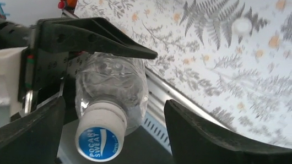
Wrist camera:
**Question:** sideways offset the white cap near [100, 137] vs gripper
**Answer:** Left 0.8 centimeters.

